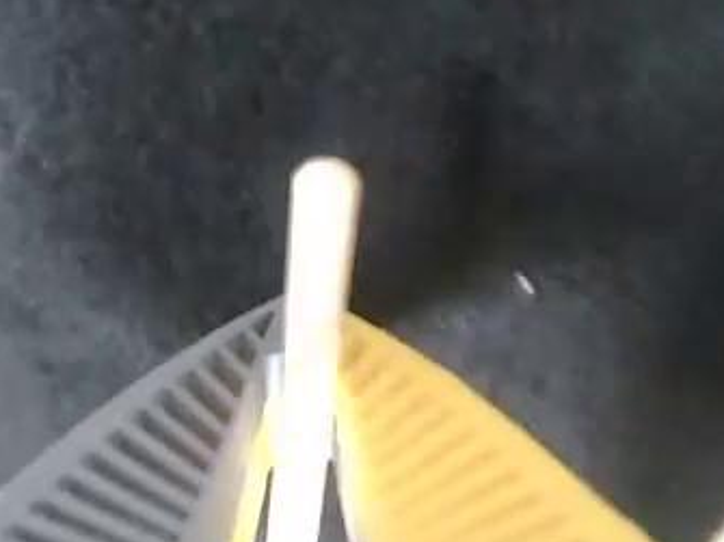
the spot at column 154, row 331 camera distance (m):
0.128
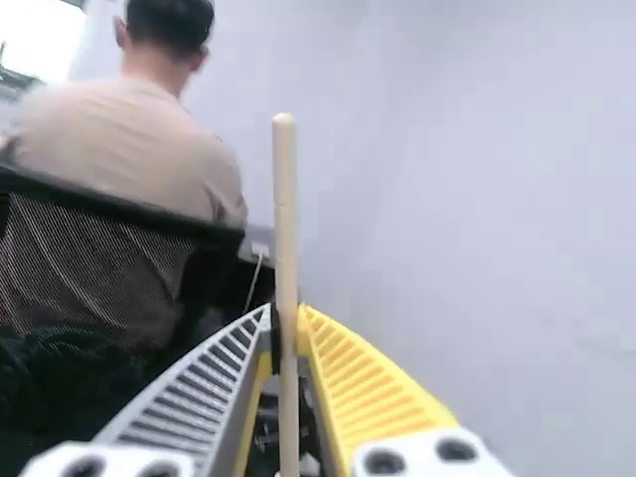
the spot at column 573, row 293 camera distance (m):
0.729
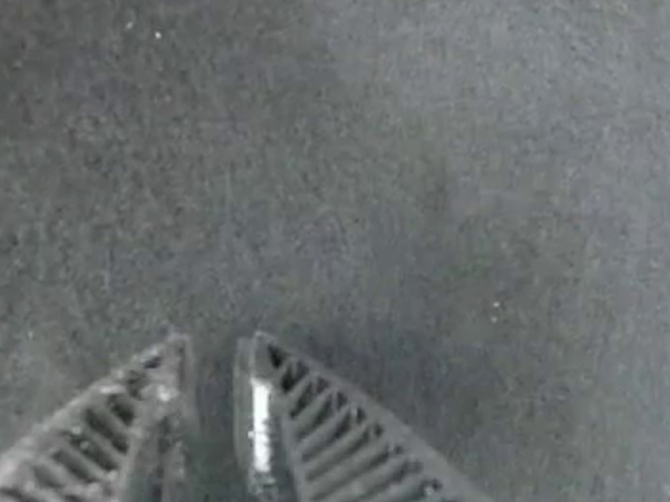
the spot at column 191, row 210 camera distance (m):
0.155
